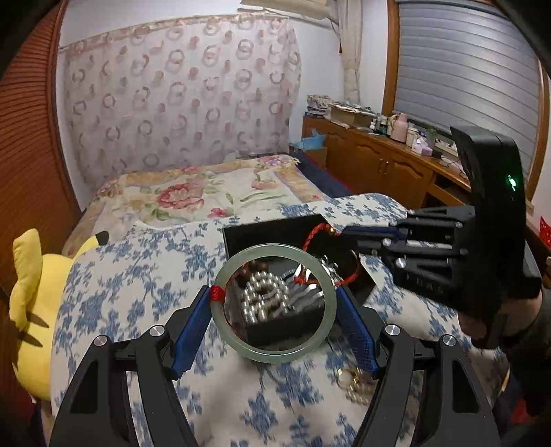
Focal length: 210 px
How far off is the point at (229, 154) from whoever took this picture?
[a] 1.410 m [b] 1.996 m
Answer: b
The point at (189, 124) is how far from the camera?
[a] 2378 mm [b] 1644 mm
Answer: b
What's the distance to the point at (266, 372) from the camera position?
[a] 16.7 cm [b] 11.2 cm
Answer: a
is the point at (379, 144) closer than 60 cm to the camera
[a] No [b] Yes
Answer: a
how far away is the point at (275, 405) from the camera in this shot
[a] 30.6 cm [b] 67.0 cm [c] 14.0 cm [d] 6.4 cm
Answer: c
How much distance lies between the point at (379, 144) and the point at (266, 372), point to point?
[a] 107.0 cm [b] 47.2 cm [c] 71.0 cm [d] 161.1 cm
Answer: d
